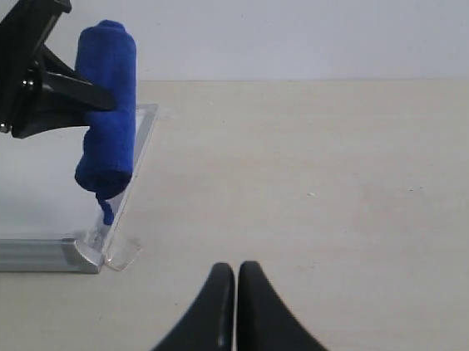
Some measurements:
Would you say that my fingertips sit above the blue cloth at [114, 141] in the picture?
no
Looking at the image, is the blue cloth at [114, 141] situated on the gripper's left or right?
left
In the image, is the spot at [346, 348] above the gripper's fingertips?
no
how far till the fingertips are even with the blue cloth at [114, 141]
8.1 inches
